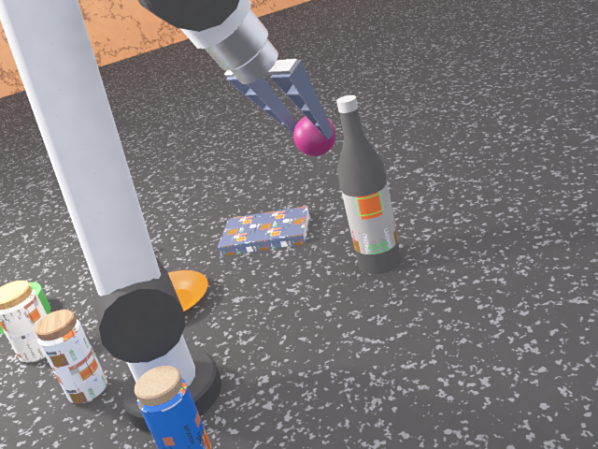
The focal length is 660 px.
* **depth reading for the jar at [71, 356] (cm):** 96
* **the bottle at [366, 195] depth value (cm):** 106
* **closest to lens, point [104, 358] or the book at [264, 231]:** point [104, 358]
* **the bottle at [366, 195] ↔ the book at [264, 231] distance (cm):** 32
* **estimated depth of point [350, 224] (cm):** 111
* **the jar at [71, 356] to point [390, 254] dist (cm):** 53
* **deeper object, point [390, 254] vs point [50, 353]:** point [390, 254]
* **closer to viewer point [364, 207] vs point [261, 191]:** point [364, 207]
